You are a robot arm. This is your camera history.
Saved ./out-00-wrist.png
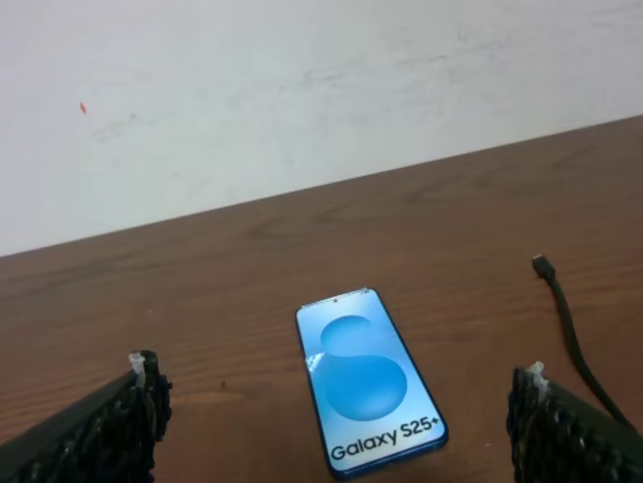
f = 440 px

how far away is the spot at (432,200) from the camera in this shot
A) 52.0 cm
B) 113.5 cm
A
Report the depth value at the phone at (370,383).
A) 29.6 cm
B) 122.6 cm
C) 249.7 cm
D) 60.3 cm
A
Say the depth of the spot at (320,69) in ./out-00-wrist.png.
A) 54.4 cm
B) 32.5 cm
A
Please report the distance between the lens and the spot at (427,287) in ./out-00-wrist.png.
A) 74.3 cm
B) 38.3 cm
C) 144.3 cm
B
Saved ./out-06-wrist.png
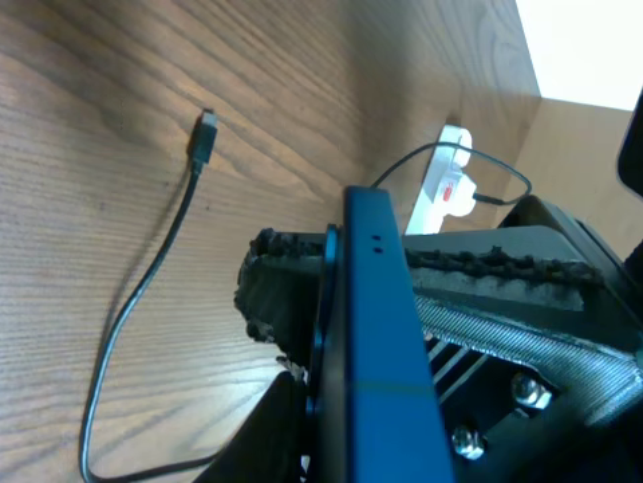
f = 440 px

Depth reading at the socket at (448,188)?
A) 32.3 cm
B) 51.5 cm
B
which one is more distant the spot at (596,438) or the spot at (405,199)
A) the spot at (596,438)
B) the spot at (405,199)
B
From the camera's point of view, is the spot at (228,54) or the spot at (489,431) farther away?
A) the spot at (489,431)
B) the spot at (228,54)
B
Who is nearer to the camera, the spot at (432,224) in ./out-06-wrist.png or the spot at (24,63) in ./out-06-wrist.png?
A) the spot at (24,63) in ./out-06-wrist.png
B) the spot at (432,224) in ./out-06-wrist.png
A
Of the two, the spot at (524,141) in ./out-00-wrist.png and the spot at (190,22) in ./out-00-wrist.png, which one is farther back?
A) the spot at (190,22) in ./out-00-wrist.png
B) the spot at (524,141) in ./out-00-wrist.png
B
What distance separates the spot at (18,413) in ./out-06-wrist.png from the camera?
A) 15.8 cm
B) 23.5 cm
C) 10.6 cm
B
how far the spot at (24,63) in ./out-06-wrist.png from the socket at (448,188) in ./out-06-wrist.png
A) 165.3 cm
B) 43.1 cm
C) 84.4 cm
B
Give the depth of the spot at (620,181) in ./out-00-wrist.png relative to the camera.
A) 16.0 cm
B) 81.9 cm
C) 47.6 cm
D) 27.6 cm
C
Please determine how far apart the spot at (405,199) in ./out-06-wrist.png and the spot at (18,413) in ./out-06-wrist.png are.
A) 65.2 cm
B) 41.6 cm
B
